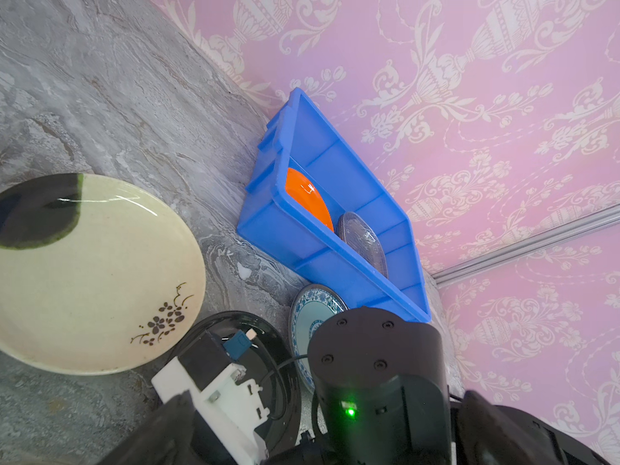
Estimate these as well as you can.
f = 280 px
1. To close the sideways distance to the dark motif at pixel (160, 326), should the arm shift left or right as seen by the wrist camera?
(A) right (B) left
(B)
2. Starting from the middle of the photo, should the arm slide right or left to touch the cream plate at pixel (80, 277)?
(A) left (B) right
(A)
